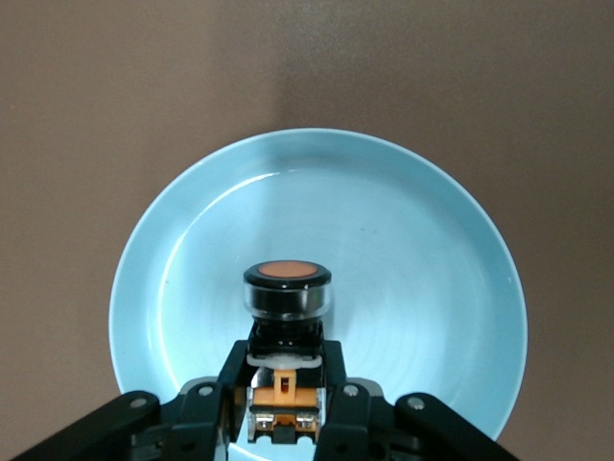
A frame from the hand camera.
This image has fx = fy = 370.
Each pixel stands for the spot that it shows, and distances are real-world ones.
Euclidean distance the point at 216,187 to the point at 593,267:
0.18 m
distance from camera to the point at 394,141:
0.17 m
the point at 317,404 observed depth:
0.14 m
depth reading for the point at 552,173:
0.17 m
